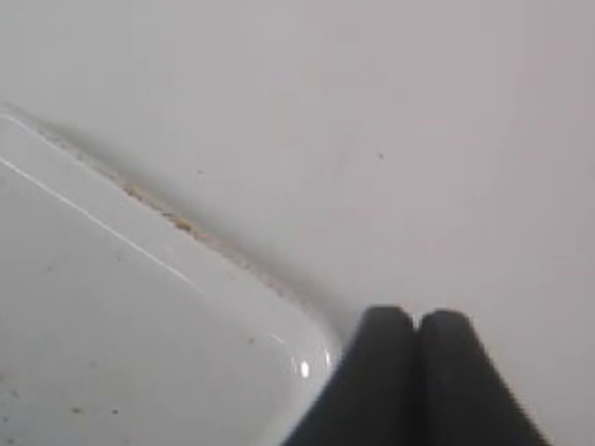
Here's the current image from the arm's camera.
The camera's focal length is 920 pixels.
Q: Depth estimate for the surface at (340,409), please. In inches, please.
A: 3.6 in
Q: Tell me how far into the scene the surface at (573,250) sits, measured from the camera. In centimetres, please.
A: 37.2 cm
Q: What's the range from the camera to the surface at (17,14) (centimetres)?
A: 41.3 cm
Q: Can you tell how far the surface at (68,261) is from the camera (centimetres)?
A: 35.8 cm
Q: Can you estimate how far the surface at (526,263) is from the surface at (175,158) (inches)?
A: 5.8 in
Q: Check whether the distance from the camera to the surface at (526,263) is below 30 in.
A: Yes
